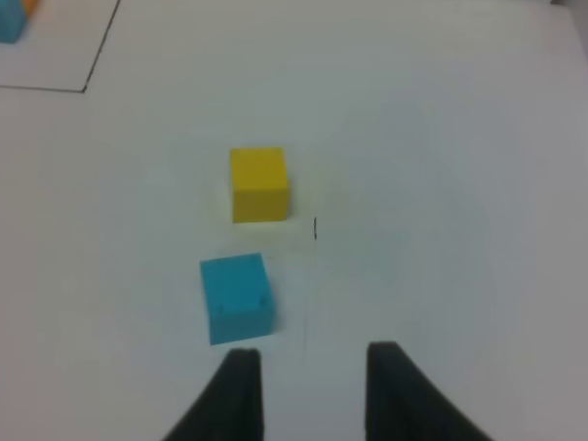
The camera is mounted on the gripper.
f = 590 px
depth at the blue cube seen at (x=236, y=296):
363 millimetres.
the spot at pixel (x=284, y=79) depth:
560 millimetres.
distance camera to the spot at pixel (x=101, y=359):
365 millimetres.
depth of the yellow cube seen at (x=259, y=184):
420 millimetres.
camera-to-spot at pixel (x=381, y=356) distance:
108 millimetres.
